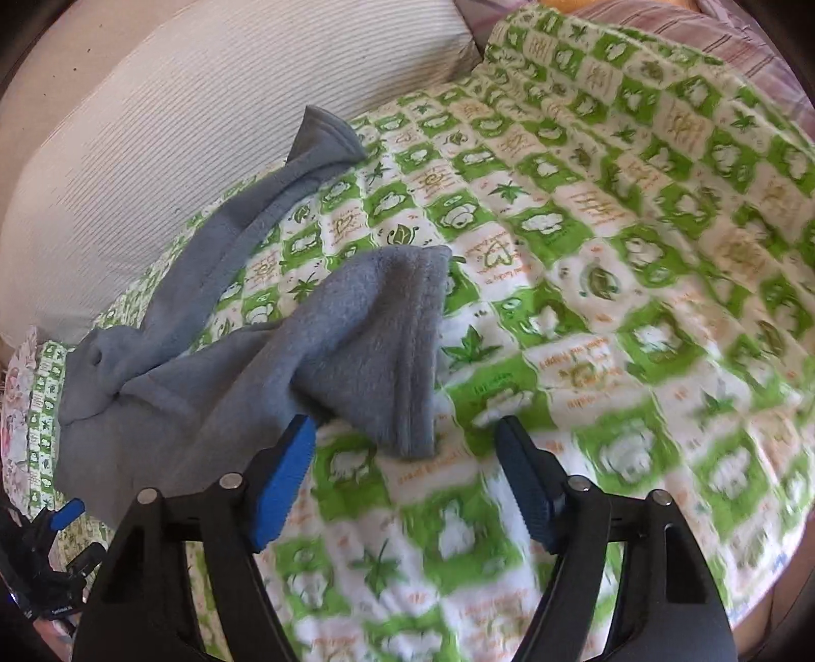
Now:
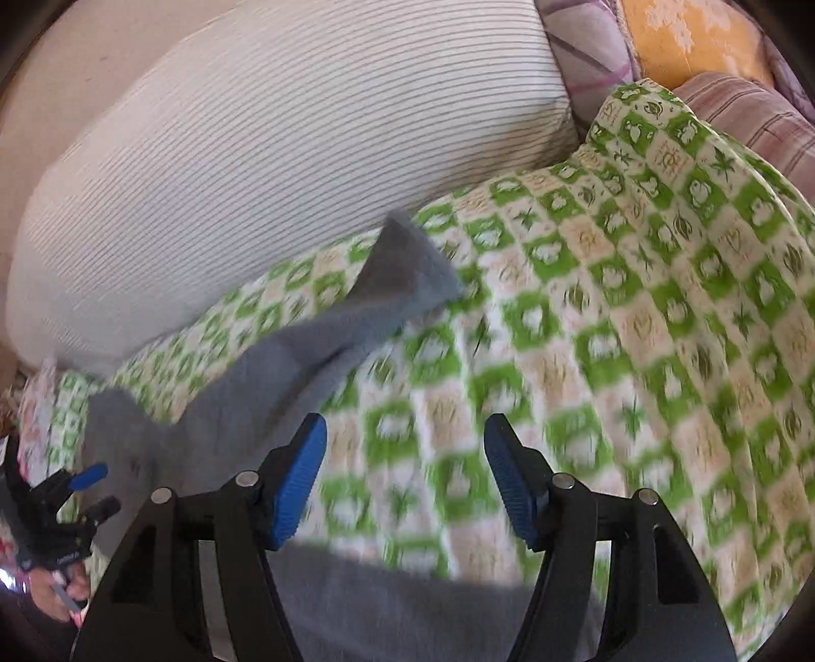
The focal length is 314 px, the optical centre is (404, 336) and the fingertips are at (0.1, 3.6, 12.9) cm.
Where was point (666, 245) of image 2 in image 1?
[539, 99]
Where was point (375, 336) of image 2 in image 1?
[296, 194]
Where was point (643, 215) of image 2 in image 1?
[520, 87]
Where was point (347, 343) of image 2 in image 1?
[273, 197]
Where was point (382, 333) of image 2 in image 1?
[302, 192]
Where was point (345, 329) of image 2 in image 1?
[274, 188]
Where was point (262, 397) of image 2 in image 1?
[208, 254]
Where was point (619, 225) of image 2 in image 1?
[497, 96]
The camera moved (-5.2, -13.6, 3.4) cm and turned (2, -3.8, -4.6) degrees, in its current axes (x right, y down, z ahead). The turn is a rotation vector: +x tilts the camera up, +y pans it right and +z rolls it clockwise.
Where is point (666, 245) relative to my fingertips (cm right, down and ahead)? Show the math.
Same point in image 1: (539, 99)
Lens distortion: too large to triangulate
Depth ≈ 17.7 cm
Right of the camera ≈ 21.0 cm
Down from the camera ≈ -7.3 cm
Offset = (right, down, depth) − fingertips = (21.0, -7.3, 17.7) − (0.1, 3.6, 12.9) = (20.9, -10.9, 4.8) cm
Between the fingers? no
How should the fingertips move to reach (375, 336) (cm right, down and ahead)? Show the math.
Same point in image 1: (296, 194)
Lens distortion: too large to triangulate
Depth ≈ 24.1 cm
Right of the camera = (x − centre x) × depth / focal length = (375 − 404) × 24.1 / 314 = -2.2 cm
Down from the camera = (y − centre y) × depth / focal length = (336 − 336) × 24.1 / 314 = 0.0 cm
Offset = (right, down, depth) − fingertips = (-2.2, 0.0, 24.1) − (0.1, 3.6, 12.9) = (-2.3, -3.6, 11.2) cm
Between the fingers? no
